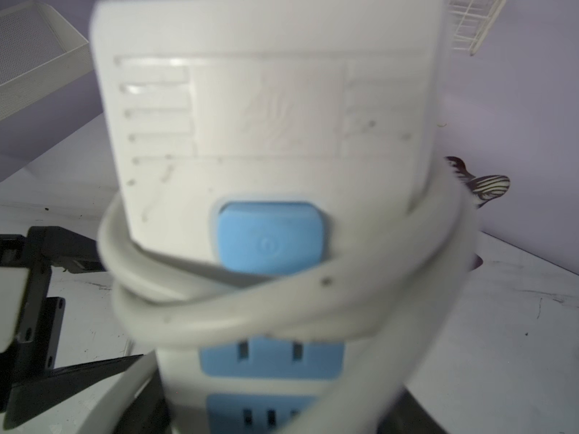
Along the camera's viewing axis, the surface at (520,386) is 36.6 cm out.
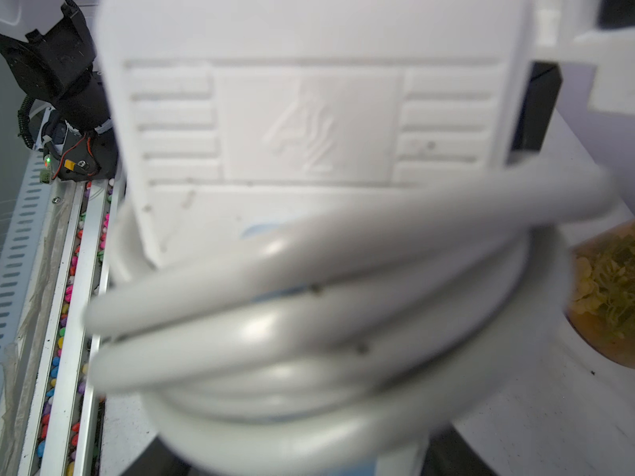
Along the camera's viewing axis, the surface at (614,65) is 7.6 cm out.
